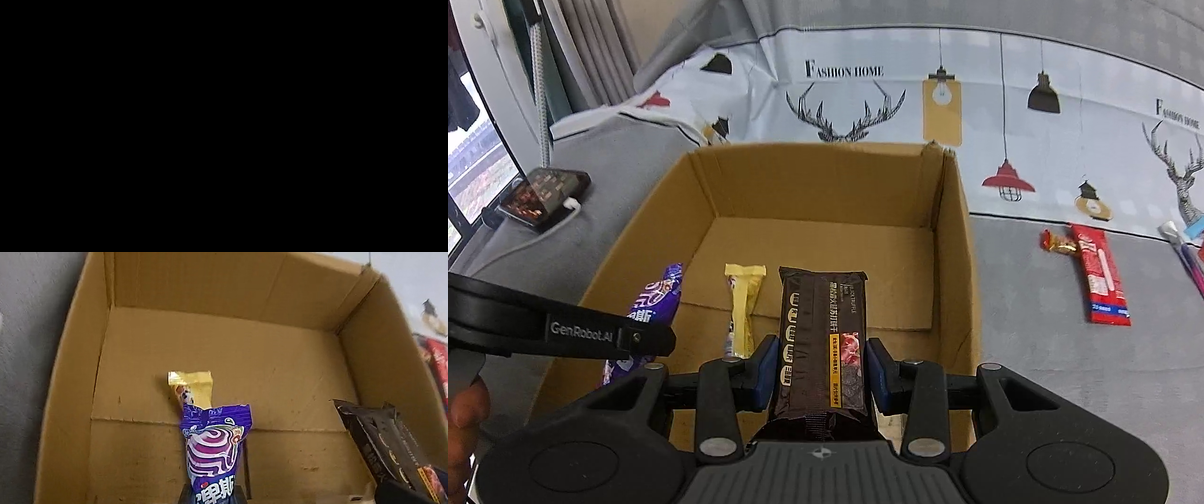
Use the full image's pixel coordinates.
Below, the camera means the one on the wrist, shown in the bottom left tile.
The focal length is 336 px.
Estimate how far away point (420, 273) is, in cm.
48.5
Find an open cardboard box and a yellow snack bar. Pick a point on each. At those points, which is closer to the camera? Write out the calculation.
Open cardboard box: pixel (74, 363), depth ≈ 21.1 cm
Yellow snack bar: pixel (191, 388), depth ≈ 27.6 cm
Comparison: 21.1 < 27.6
Answer: open cardboard box
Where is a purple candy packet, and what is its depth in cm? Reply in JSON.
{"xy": [216, 458], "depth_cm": 14.7}
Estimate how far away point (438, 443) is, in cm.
22.4
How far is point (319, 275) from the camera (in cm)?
29.8
